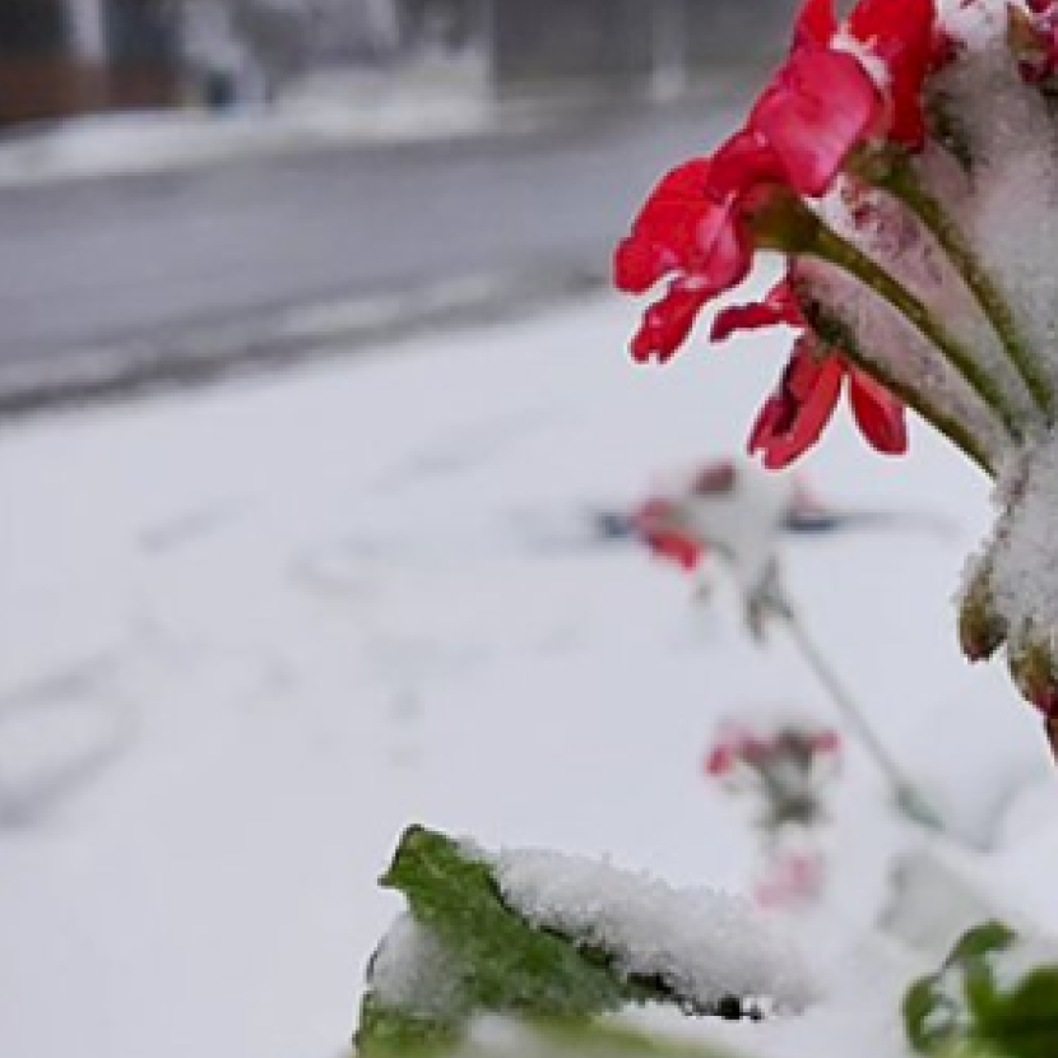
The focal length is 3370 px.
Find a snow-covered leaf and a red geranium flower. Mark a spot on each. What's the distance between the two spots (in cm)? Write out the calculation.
Snow-covered leaf: at (542, 945), depth ≈ 31.6 cm
Red geranium flower: at (848, 80), depth ≈ 32.9 cm
Difference across the image ≈ 8.7 cm
Depth difference = 32.9 - 31.6 = 1.3 cm
Distance = √(difference across the image² + depth difference²) = √(8.7² + 1.3²) = 8.8 cm
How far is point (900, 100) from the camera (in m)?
0.336
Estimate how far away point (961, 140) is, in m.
0.343
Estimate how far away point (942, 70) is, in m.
0.343
